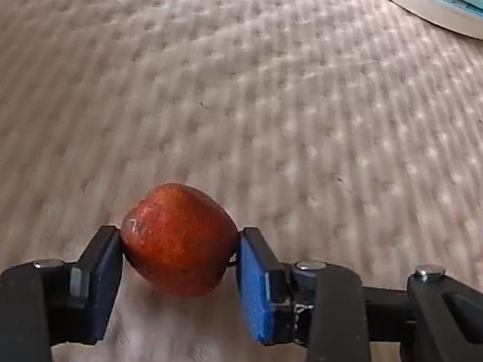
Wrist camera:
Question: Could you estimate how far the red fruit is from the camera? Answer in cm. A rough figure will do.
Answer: 14 cm

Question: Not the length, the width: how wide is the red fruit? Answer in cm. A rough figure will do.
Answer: 3 cm

